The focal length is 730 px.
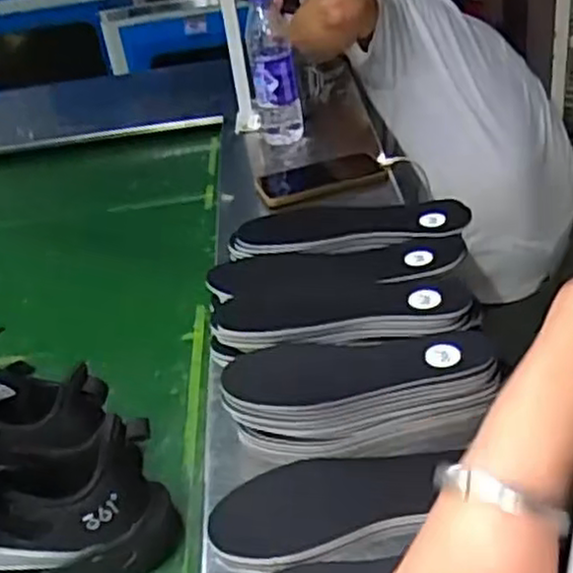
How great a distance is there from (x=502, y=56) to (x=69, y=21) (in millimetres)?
1277

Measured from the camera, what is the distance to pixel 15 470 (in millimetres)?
504

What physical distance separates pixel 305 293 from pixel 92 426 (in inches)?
9.03

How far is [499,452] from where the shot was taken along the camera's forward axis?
0.898 ft

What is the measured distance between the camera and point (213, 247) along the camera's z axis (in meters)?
0.900

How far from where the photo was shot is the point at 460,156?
4.655 ft

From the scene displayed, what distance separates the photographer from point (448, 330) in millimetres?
603

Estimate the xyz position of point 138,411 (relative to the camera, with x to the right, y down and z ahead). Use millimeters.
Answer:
(-136, 115, 678)

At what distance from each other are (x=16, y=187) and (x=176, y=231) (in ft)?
1.210

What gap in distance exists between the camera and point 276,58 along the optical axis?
1005mm

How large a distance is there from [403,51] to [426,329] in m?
0.767

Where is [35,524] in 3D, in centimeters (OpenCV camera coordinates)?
(-17.1, 16.2, 50.2)

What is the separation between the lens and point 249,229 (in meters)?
0.783

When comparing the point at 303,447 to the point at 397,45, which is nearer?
the point at 303,447

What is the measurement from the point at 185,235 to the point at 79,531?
0.472m

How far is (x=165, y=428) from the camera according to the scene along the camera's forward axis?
65.9cm

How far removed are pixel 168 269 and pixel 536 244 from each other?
758 millimetres

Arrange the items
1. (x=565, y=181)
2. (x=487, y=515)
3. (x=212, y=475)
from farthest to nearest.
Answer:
(x=565, y=181)
(x=212, y=475)
(x=487, y=515)

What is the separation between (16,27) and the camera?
6.879 feet

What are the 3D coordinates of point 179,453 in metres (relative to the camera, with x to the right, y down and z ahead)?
(-0.092, 0.143, 0.633)

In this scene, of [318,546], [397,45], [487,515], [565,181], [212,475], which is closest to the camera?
[487,515]

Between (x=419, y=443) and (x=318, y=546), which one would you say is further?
(x=419, y=443)

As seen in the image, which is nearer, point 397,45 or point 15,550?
point 15,550
